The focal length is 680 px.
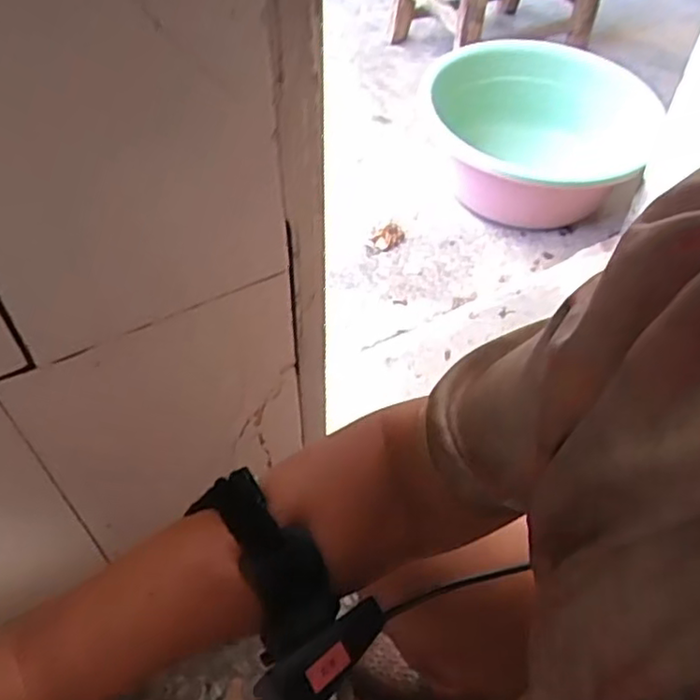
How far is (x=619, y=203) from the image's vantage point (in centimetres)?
132.2

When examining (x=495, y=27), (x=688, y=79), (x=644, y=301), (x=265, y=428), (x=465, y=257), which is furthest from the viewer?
(x=495, y=27)

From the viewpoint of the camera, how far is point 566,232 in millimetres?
1337

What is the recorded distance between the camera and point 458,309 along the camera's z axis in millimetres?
1142

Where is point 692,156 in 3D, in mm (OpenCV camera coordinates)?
(577, -325, 1137)

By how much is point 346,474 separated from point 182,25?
22.9 centimetres

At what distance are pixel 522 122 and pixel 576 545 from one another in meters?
1.34

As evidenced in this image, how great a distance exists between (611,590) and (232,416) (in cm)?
35.5

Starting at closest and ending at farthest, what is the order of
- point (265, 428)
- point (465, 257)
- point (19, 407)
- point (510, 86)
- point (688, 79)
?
point (19, 407) < point (265, 428) < point (688, 79) < point (465, 257) < point (510, 86)

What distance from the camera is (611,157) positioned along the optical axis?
1409 mm

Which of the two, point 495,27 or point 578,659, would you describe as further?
point 495,27

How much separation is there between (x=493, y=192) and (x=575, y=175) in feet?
0.89

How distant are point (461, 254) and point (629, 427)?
1088 mm

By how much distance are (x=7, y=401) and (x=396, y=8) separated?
5.745 ft

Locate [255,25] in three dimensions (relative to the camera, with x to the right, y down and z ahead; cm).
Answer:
(-4.6, -15.9, 33.1)

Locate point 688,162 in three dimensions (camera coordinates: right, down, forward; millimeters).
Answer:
(572, -317, 1144)

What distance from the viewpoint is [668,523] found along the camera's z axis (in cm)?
23.2

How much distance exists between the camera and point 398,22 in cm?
189.6

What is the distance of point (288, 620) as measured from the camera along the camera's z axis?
32.5 centimetres

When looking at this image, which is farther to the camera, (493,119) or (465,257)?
(493,119)

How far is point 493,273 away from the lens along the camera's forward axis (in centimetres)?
125.9

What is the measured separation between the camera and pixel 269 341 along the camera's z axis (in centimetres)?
51.4

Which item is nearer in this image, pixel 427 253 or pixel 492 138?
pixel 427 253
